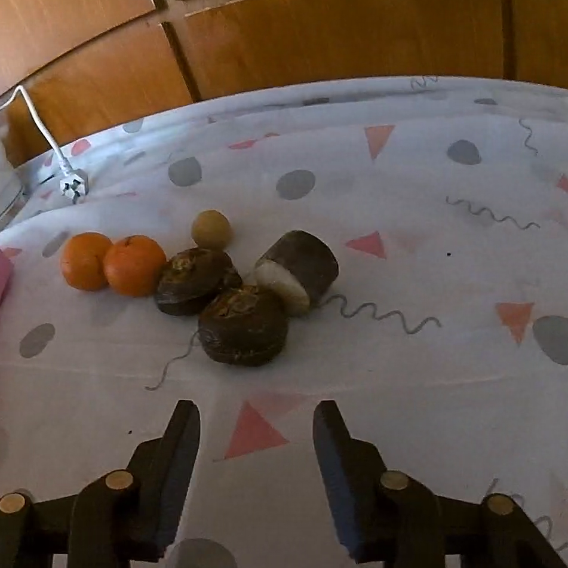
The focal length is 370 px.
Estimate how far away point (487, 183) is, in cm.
21.1
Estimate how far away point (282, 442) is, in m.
0.140
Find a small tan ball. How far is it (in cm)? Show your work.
Location: (211, 229)
Edges: (192, 226), (233, 232)
Apparent size = sqrt((233 - 192)**2 + (232 - 226)**2) = 41 px
Real size ~ 2.6 cm
Depth = focal length * real size / apparent size = 370 * 2.6 / 41 = 23.5 cm
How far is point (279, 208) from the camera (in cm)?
24.5
